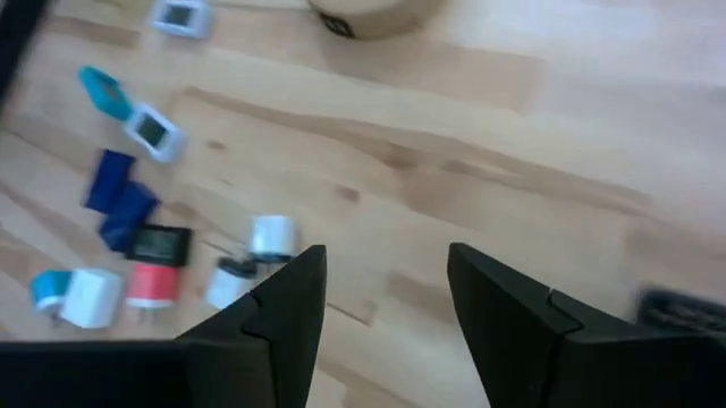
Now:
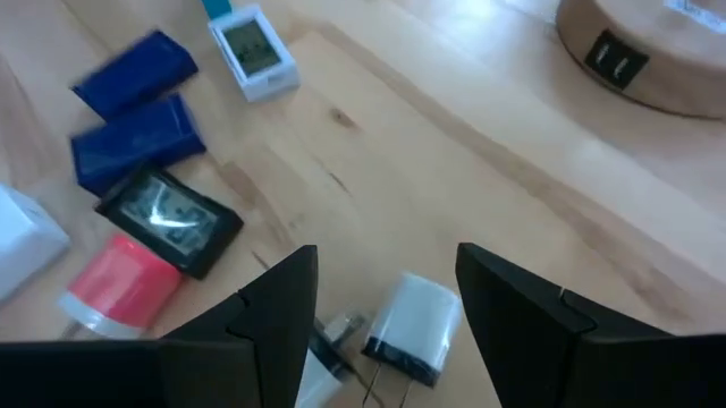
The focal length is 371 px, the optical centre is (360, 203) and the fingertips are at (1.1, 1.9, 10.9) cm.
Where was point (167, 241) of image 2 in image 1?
[161, 256]
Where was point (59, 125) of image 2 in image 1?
[90, 227]
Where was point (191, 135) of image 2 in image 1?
[147, 199]
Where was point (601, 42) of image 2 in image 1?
[324, 18]
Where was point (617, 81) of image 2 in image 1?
[348, 34]
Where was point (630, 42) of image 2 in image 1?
[331, 15]
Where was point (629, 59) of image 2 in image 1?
[340, 23]
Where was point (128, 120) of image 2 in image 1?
[117, 208]
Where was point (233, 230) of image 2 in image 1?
[187, 236]
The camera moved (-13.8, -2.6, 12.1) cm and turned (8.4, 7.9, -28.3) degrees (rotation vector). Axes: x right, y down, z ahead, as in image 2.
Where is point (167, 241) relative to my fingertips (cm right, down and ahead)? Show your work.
In image 1: (161, 256)
Lens distortion: small
Without the rotation = (161, 256) rotated by (-8.4, -7.9, 28.3) degrees = (73, 192)
Disparity in x = 73 - 167 = -94 px
Pixels from centre = 73 - 360 = -287 px
Depth = (focal length × move right - pixels from centre × move ahead) / disparity = (371 × (-13.8) - (-287) × 12.1) / (-94) = (-5119.8 - (-3472.7)) / (-94) = -1647.1 / (-94) = 17.5 cm
Right of the camera = (x - centre x) × depth / focal length = (167 - 360) × 17.5 / 371 = -9.1 cm
Down from the camera = (y - centre y) × depth / focal length = (241 - 203) × 17.5 / 371 = 1.8 cm
Offset = (right, down, depth) - fingertips = (-9.1, 1.8, 17.5) - (1.1, 1.9, 10.9) = (-10.2, -0.1, 6.6) cm
Between the fingers? no
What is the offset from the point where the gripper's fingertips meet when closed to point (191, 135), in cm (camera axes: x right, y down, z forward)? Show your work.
In image 1: (147, 199)
Lens distortion: small
Without the rotation = (147, 199) rotated by (-8.4, -7.9, 28.3) degrees = (95, 131)
Disparity in x = 95 - 191 = -96 px
Pixels from centre = 95 - 360 = -265 px
Depth = (focal length × move right - pixels from centre × move ahead) / disparity = (371 × (-13.8) - (-265) × 12.1) / (-96) = (-5119.8 - (-3206.5)) / (-96) = -1913.3 / (-96) = 19.9 cm
Right of the camera = (x - centre x) × depth / focal length = (191 - 360) × 19.9 / 371 = -9.1 cm
Down from the camera = (y - centre y) × depth / focal length = (135 - 203) × 19.9 / 371 = -3.6 cm
Offset = (right, down, depth) - fingertips = (-9.1, -3.6, 19.9) - (1.1, 1.9, 10.9) = (-10.2, -5.5, 9.0) cm
Between the fingers? no
